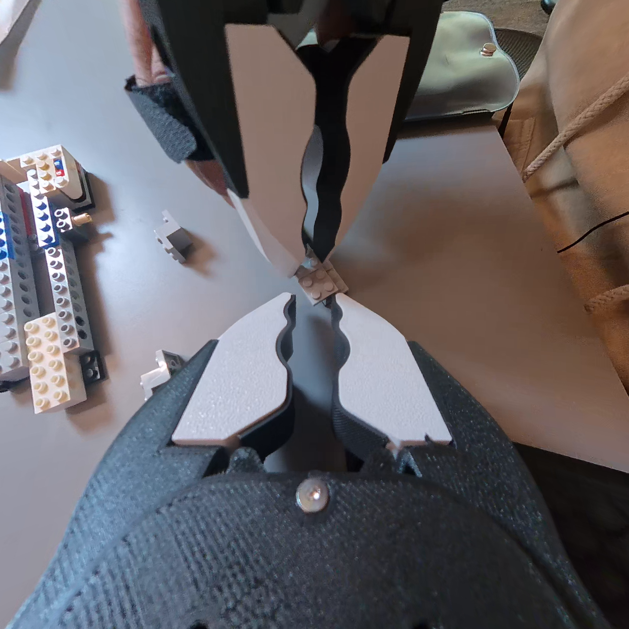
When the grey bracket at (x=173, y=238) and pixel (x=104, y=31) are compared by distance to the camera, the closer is the grey bracket at (x=173, y=238).
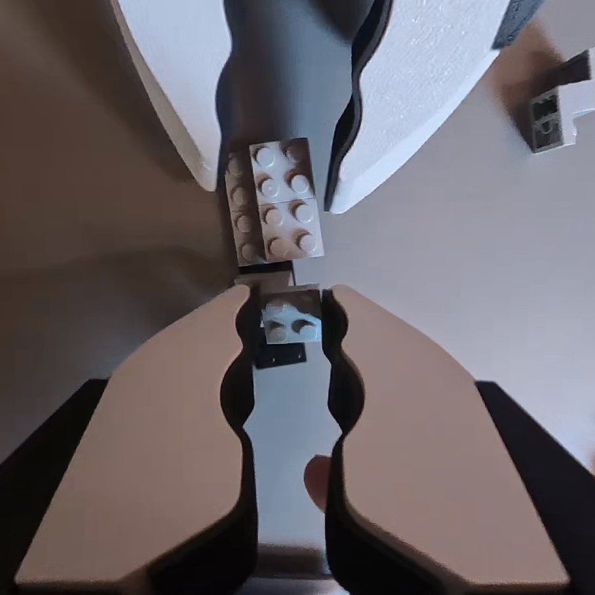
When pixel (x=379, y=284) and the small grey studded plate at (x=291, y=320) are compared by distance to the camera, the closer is the small grey studded plate at (x=291, y=320).
